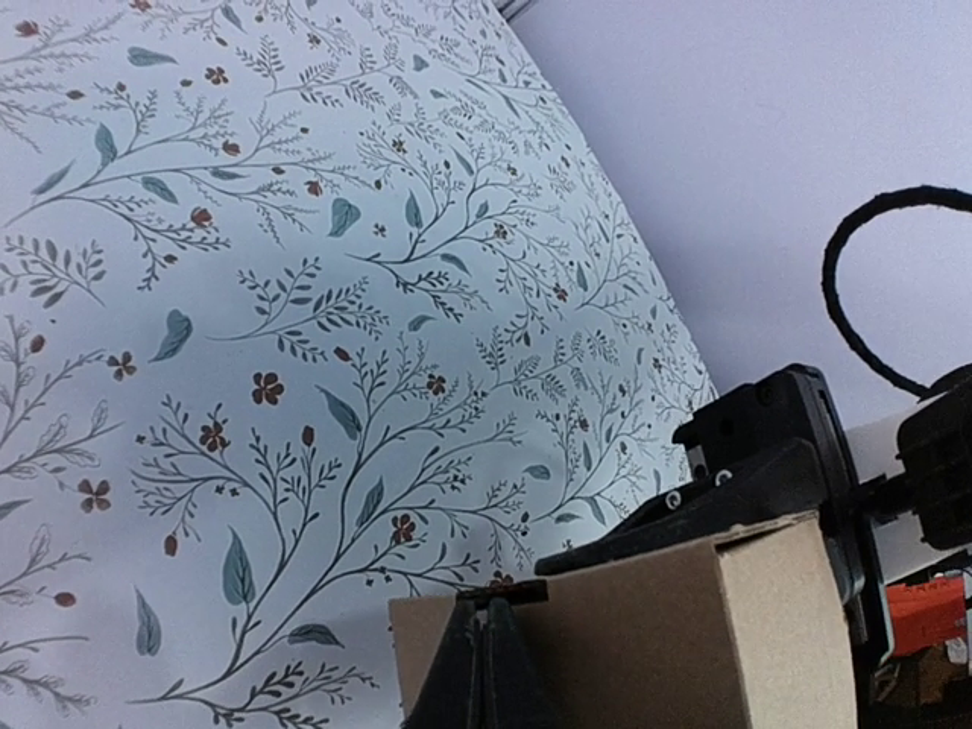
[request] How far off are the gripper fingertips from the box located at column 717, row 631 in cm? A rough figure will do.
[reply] 5 cm
